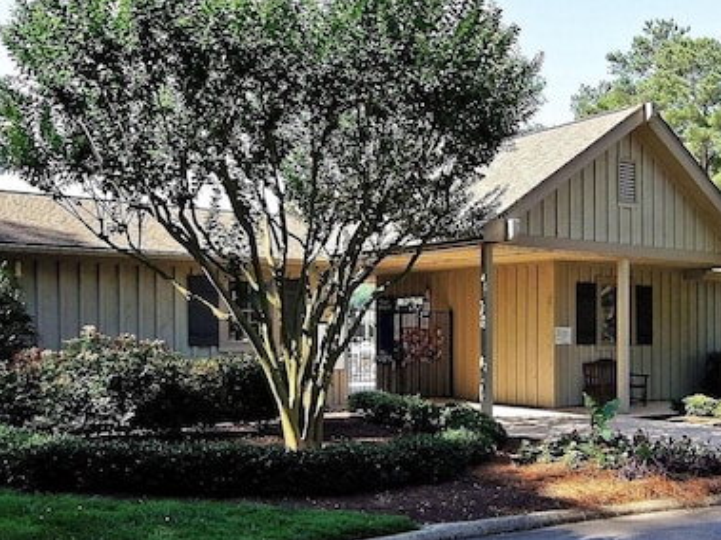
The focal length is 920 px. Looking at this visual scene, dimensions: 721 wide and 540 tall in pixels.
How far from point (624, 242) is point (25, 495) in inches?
399

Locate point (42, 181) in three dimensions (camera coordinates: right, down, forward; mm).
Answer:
(-3470, -977, 10478)

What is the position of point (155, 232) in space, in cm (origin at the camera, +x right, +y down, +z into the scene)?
(-348, -64, 1611)

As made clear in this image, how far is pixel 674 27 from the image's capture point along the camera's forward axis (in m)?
46.3

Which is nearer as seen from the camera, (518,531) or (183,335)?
(518,531)

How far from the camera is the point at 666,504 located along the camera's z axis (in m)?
8.42

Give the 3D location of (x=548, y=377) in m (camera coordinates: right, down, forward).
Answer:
(3.45, 1.97, 16.57)

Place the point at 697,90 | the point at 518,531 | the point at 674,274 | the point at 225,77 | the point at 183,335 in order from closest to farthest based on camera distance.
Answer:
the point at 518,531 → the point at 225,77 → the point at 183,335 → the point at 674,274 → the point at 697,90

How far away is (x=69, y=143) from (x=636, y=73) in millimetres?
42248

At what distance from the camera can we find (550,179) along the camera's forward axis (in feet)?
43.8

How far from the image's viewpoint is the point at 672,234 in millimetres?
15813

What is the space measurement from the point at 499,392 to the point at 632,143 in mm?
5529

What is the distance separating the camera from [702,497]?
8.64m

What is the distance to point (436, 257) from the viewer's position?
1569 cm

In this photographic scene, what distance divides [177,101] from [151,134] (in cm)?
44

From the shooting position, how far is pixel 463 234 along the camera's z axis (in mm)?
12836

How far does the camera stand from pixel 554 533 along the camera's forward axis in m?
7.57

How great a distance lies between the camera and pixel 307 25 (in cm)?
924

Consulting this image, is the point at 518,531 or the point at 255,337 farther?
the point at 255,337

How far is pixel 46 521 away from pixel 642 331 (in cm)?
1337

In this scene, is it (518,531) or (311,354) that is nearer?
(518,531)

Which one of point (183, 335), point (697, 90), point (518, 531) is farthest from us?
point (697, 90)

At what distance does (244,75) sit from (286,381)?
3.35 meters
